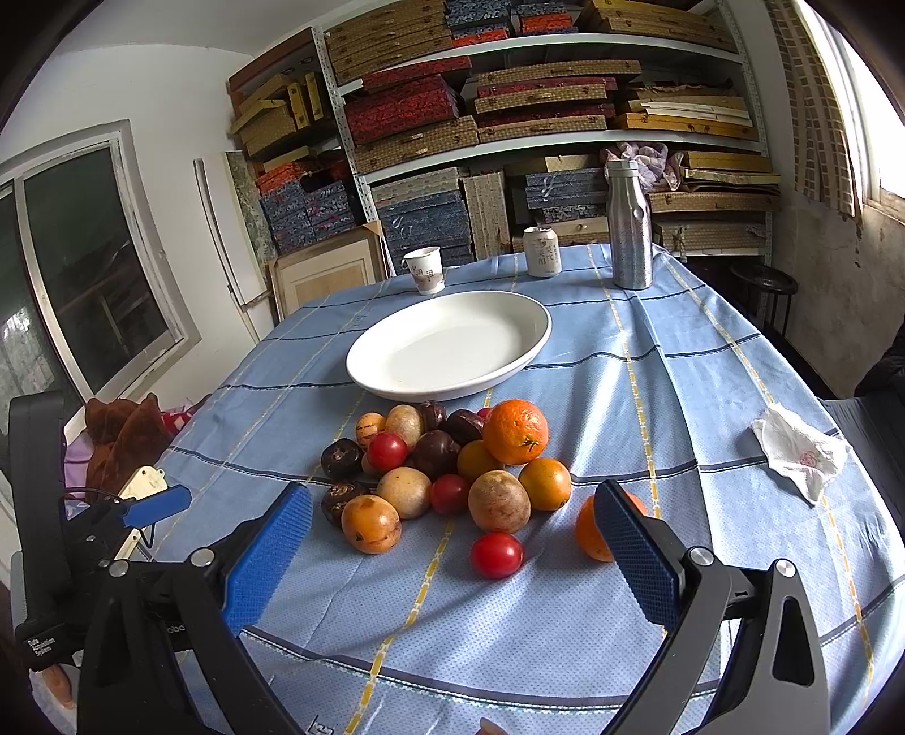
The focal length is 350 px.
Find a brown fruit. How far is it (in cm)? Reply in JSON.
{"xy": [498, 498], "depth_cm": 20.8}
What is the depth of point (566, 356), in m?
0.388
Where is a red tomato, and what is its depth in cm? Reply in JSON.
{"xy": [495, 552], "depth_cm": 18.8}
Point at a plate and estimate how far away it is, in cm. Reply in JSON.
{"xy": [453, 345], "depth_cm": 45.4}
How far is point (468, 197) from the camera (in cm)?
134.4
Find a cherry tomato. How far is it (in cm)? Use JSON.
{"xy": [388, 450], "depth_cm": 26.9}
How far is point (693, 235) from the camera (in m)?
1.102
